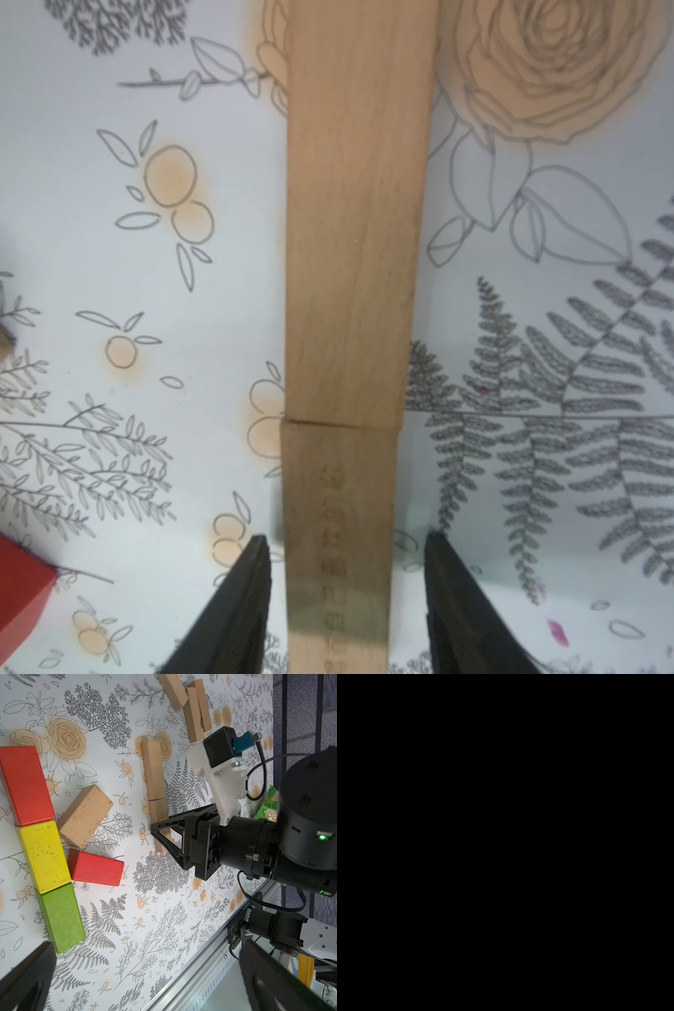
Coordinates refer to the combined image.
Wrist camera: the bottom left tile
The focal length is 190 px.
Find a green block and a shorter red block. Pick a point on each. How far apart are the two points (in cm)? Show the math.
Green block: pixel (63, 917), depth ≈ 18.6 cm
Shorter red block: pixel (96, 869), depth ≈ 20.5 cm
Offset across the image ≈ 4.9 cm
Depth offset = 20.5 - 18.6 = 1.9 cm
Distance = √(offset across the image² + depth offset²) = √(4.9² + 1.9²) = 5.3 cm
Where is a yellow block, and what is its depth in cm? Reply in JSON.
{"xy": [44, 856], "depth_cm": 17.2}
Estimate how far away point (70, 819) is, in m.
0.185
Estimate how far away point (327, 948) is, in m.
0.369
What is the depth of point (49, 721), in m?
0.193
